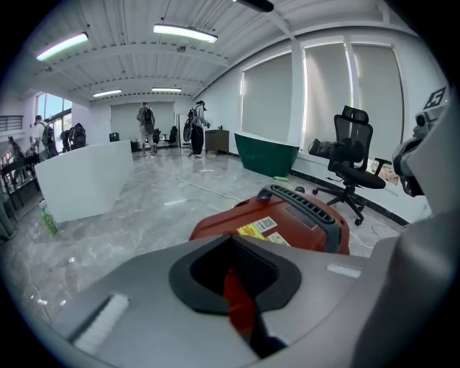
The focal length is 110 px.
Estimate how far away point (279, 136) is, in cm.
221.5
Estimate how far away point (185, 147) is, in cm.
533.0
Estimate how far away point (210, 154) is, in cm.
332.8
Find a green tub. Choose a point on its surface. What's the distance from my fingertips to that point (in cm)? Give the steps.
Where the fingertips would meet: at (236, 231), depth ≈ 11.0 cm
Green tub: at (269, 157), depth ≈ 157.0 cm
Ahead = object depth - fingertip depth = 157.0 - 11.0 = 146.0 cm
Right of the fingertips ≈ 60.4 cm
Down from the fingertips ≈ -41.8 cm
Straight-line distance = √(ahead² + right² + down²) = √(146.0² + 60.4² + (-41.8)²) = 163.4 cm
